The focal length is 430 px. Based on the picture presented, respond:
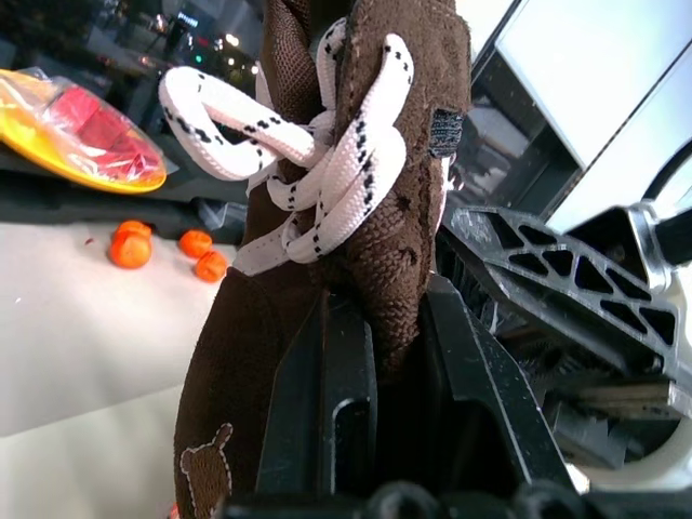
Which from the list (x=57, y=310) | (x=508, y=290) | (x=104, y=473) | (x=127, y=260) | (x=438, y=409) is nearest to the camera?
(x=438, y=409)

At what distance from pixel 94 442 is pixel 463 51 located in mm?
317

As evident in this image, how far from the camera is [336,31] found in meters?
0.074

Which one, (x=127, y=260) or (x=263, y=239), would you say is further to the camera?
(x=127, y=260)

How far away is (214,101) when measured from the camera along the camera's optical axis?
0.063 meters

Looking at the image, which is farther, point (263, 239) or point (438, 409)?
point (263, 239)

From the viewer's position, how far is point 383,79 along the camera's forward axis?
2.66 inches

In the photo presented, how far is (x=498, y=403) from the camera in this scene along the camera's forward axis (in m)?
0.059

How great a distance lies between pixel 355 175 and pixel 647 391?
0.092m

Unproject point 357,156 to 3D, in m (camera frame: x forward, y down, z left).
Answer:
(0.065, -0.016, -0.002)

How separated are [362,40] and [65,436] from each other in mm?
313

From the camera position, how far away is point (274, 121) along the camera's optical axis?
68 mm

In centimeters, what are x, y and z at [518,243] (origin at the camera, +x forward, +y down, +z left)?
(10.1, -0.4, -4.2)

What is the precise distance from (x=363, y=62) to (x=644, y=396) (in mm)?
102

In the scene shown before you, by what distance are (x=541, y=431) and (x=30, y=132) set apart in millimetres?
468

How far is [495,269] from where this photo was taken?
93 millimetres

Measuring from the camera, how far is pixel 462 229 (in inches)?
3.82

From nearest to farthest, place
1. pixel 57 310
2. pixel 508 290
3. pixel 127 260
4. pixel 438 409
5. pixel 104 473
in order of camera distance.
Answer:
pixel 438 409 → pixel 508 290 → pixel 104 473 → pixel 57 310 → pixel 127 260

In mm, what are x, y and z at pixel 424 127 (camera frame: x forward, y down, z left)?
(73, -23, -14)

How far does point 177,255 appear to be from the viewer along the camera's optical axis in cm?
53.8

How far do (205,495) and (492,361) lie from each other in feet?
0.249

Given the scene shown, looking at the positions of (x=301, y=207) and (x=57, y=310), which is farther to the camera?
(x=57, y=310)

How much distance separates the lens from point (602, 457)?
0.121 m
